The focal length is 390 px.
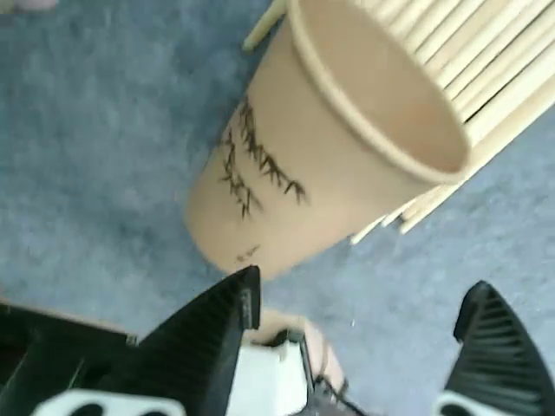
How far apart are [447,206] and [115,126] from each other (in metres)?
0.17

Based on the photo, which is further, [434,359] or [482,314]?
[434,359]

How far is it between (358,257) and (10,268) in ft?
0.64

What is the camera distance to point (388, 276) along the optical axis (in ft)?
0.75

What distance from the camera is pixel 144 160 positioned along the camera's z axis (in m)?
0.19

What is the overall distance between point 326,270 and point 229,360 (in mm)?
133

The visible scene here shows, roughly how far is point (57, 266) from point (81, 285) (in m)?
0.02

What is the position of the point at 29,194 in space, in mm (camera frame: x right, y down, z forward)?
(-128, -7, 195)

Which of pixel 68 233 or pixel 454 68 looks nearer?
pixel 454 68

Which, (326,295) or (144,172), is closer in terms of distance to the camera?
(144,172)

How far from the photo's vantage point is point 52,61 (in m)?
0.16

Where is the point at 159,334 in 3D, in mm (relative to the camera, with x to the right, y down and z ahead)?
(-31, 30, 95)

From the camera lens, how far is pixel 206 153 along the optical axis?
0.19 m

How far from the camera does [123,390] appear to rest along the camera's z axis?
0.08 meters

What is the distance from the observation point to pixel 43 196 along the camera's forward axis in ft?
0.64

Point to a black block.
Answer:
[53, 347]

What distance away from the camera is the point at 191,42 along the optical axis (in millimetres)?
159

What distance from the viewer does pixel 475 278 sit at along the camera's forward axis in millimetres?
231
